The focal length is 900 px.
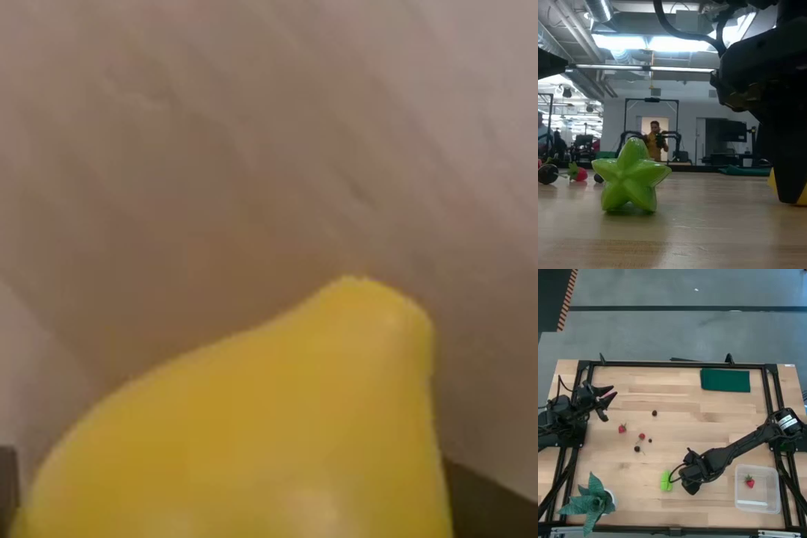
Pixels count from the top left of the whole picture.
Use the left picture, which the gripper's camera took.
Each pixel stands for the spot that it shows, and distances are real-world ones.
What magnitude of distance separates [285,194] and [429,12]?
24mm

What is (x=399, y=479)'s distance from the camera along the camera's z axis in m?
0.08

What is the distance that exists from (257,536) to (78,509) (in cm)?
1.7

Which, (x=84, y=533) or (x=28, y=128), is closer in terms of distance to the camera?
(x=84, y=533)

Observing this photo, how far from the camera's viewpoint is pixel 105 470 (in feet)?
0.27

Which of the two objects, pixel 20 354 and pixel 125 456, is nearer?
pixel 125 456

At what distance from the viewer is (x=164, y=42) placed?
0.10m

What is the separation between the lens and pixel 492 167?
102 mm

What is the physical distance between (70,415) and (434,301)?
44 millimetres

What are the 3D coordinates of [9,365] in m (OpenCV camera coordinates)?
(-0.031, 0.011, 0.104)

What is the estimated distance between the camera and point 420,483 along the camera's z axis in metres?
0.09

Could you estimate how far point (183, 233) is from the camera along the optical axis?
102 mm

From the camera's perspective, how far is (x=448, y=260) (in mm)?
104

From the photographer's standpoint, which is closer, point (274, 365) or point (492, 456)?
point (274, 365)

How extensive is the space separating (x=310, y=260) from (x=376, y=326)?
0.047 feet

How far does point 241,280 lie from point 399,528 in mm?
34

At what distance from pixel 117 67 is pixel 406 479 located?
0.171 feet

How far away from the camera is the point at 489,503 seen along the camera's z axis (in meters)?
0.09

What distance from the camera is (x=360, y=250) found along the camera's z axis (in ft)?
0.34

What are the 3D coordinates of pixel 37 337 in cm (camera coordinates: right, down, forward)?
(-2.7, 0.8, 10.4)

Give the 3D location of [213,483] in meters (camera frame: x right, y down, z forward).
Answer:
(-0.005, 0.019, 0.079)
